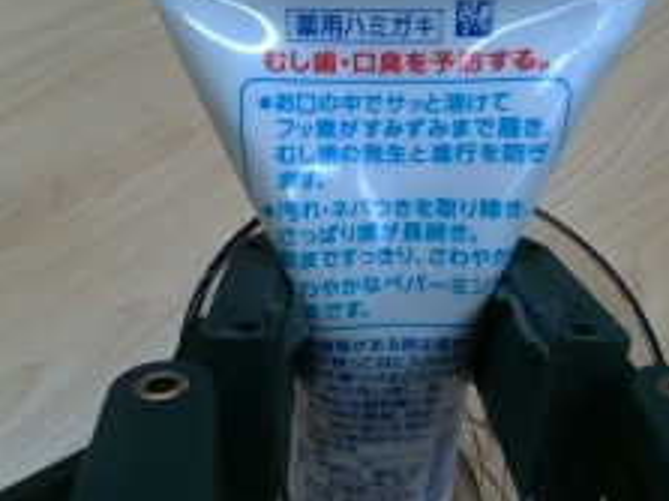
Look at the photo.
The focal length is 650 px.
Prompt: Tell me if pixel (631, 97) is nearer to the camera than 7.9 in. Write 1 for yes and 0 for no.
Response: 0

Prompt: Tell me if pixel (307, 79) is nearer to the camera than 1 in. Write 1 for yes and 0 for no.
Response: 0

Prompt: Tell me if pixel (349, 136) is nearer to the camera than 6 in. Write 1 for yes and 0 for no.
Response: 1

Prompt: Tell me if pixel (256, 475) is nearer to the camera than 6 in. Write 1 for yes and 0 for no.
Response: 1

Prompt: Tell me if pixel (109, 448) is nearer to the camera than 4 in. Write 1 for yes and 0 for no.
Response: 1

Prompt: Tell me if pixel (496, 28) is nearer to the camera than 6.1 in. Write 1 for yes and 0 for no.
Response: 1

